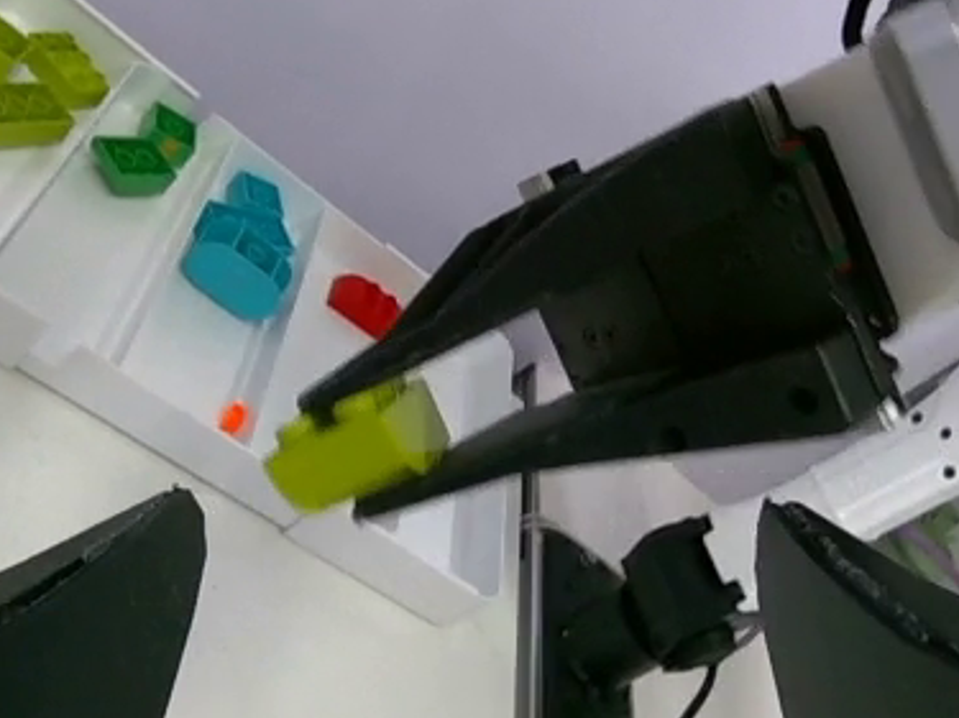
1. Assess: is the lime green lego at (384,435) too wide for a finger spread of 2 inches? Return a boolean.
False
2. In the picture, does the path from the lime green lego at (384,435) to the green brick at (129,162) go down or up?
Up
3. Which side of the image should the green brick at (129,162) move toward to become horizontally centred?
Right
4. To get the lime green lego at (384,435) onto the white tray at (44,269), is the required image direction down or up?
Up
